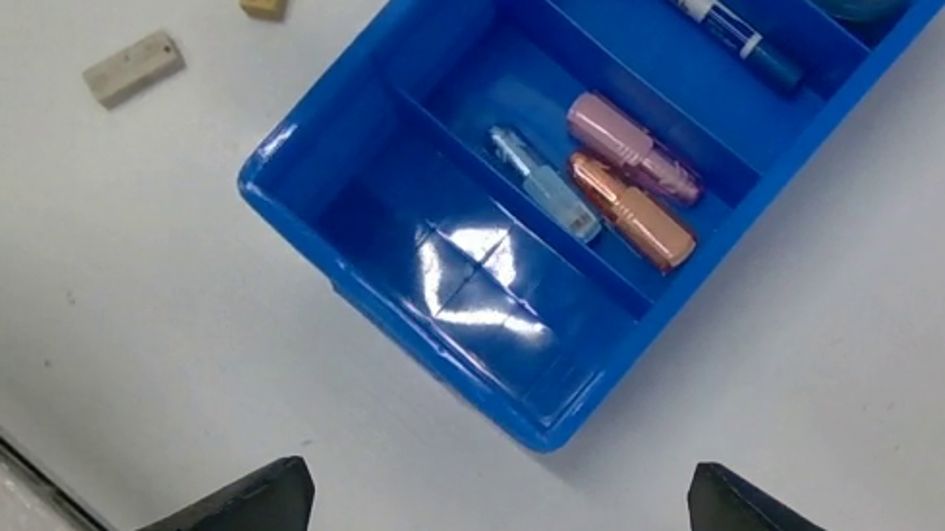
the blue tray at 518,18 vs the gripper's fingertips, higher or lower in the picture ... higher
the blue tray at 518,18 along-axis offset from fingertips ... 13.3 inches
